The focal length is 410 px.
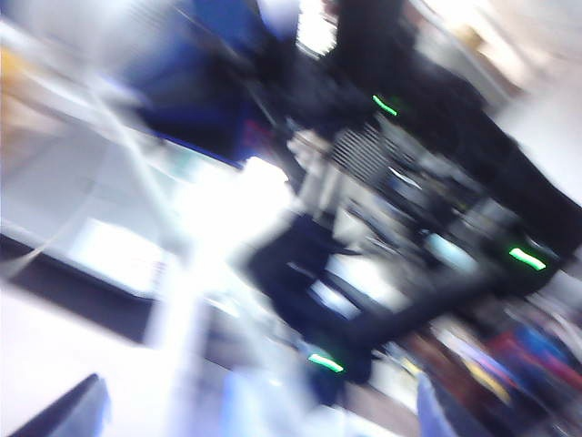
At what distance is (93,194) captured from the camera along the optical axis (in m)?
0.597

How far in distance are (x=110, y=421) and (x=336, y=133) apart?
13.75 inches

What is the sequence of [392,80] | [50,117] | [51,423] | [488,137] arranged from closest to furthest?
[51,423], [392,80], [488,137], [50,117]

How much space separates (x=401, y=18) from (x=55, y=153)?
0.540 m

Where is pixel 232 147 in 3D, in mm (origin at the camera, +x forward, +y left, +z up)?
(282, 45, 50)

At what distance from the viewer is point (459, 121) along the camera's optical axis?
0.327m

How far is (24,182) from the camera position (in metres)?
0.526

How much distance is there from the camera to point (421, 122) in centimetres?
32.2

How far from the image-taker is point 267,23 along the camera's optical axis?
0.255 meters

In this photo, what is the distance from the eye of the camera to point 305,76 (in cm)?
27.9

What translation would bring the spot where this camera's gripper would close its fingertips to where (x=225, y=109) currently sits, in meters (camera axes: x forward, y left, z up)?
(0.176, 0.039, 0.110)

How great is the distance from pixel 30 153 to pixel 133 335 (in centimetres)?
31.0

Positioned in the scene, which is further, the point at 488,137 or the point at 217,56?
the point at 488,137

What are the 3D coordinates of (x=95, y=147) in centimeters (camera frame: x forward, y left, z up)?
(69.0, 33.9, 12.1)

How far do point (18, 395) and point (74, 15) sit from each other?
57.3cm

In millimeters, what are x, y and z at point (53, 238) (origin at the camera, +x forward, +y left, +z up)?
(493, 291, -22)

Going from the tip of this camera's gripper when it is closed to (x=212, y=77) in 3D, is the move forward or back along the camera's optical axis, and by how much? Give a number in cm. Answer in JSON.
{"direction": "forward", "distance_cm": 16.9}

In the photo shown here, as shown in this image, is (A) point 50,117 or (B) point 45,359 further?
(A) point 50,117

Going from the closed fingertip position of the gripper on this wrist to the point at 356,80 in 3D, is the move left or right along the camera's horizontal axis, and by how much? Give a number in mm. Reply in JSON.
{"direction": "right", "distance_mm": 51}

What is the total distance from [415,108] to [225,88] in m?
0.144

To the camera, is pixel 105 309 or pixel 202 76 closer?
pixel 202 76

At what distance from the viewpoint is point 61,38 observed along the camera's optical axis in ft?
2.201

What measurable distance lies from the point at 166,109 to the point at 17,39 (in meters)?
0.458

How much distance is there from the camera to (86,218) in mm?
554

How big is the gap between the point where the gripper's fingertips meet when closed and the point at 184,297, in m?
0.532

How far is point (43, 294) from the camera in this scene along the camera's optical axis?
17.94 inches

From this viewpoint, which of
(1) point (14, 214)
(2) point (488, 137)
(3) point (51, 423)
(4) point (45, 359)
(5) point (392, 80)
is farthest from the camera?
(1) point (14, 214)
